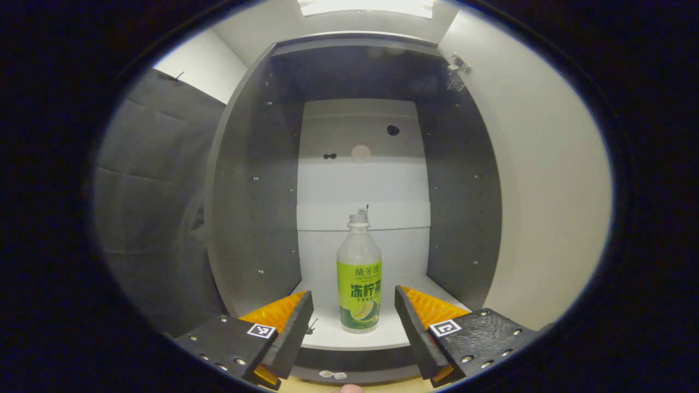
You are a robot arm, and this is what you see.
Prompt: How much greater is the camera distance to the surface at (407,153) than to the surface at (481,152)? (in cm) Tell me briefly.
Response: By about 26 centimetres.

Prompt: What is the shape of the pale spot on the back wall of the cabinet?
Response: Roughly circular

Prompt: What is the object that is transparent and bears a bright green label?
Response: A plastic bottle

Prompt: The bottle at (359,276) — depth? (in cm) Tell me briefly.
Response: About 21 centimetres from the camera.

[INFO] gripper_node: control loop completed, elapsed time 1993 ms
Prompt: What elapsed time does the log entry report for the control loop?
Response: 1993 ms

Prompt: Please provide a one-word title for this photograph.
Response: Cupboard

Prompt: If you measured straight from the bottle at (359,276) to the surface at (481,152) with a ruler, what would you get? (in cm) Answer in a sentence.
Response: I'd say 29 centimetres.

